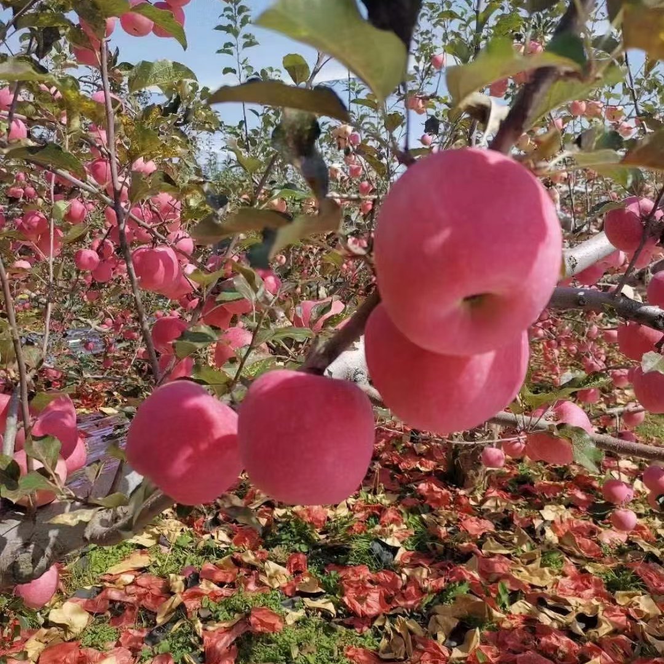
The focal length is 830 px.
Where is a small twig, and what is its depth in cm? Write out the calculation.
Location: (122, 214)
Edges: (104, 41), (154, 379)
Size in the image = √((154 - 104)² + (379 - 41)²) = 342 px
Actual size ≈ 30.5 cm
Depth = focal length × actual size / size in the image = 830 × 30.5 / 342 = 74.0 cm
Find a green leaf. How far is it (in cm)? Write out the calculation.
Location: (283, 97)
Edges: (213, 93), (345, 106)
Size in the image = √((345 - 213)² + (106 - 93)²) = 133 px
Actual size ≈ 7.4 cm
Depth = focal length × actual size / size in the image = 830 × 7.4 / 133 = 46.2 cm
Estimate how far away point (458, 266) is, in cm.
42.9
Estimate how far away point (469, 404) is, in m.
0.477
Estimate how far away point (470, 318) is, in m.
0.446
